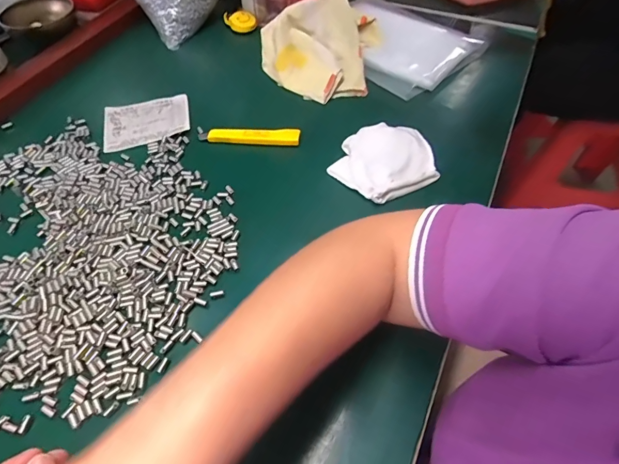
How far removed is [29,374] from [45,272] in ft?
0.325

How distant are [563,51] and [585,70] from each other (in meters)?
0.129

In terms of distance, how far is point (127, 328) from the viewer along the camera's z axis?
0.338 metres

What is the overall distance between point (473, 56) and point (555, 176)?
2.823 ft

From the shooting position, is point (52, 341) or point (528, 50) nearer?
point (52, 341)

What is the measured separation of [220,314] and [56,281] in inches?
6.34

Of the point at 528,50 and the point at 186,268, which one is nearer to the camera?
the point at 186,268

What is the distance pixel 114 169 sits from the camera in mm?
457

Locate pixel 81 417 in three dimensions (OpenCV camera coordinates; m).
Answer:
(-0.174, 0.142, 0.296)

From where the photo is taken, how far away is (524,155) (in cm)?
123.2

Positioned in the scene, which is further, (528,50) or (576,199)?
(576,199)

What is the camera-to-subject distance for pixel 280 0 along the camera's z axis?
0.619 metres

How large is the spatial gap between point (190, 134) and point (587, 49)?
3.590 feet

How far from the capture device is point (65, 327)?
34.0 cm

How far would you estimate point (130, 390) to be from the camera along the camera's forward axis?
0.308 m

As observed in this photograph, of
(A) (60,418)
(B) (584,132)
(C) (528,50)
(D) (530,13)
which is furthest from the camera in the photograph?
(B) (584,132)

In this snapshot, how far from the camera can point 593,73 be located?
44.03 inches

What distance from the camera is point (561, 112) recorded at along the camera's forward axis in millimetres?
1328

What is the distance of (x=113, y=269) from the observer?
0.373m

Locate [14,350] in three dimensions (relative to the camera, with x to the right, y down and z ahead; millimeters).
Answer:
(-251, 100, 329)

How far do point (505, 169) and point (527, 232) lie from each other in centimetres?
117.3

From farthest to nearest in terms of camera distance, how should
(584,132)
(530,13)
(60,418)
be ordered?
1. (584,132)
2. (530,13)
3. (60,418)

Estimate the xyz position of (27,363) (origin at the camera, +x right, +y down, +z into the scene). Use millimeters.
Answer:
(-235, 110, 322)
